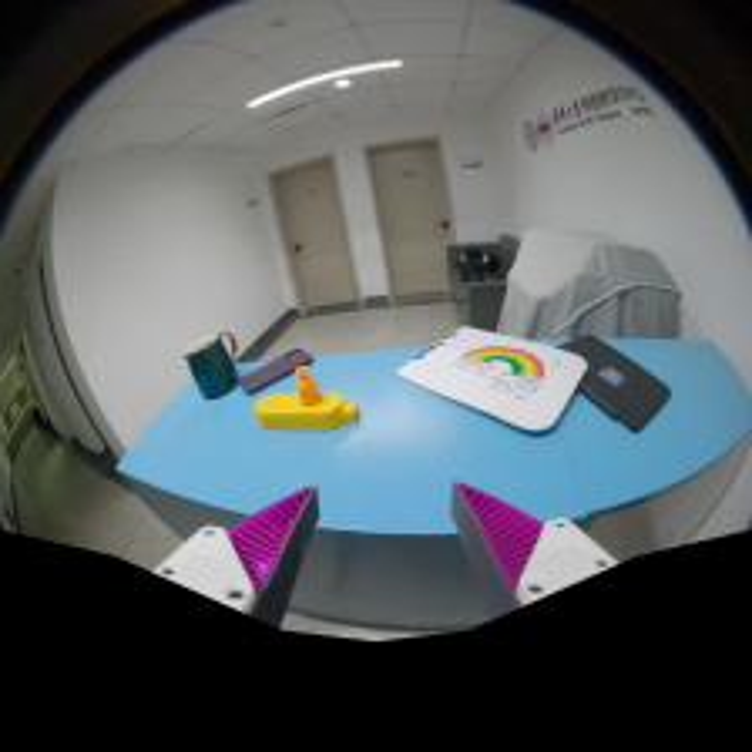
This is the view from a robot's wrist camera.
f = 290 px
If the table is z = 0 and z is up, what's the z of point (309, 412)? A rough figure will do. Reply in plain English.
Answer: Its height is 3 centimeters.
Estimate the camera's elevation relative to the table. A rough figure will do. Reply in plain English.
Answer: It's 28 centimeters up.
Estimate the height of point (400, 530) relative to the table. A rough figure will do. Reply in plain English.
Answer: Its height is 0 centimeters.
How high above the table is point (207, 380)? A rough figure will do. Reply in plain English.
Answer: It's 5 centimeters up.
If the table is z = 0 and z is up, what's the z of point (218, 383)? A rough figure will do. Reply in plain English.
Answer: It's 3 centimeters up.
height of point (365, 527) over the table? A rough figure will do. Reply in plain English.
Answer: Its height is 0 centimeters.
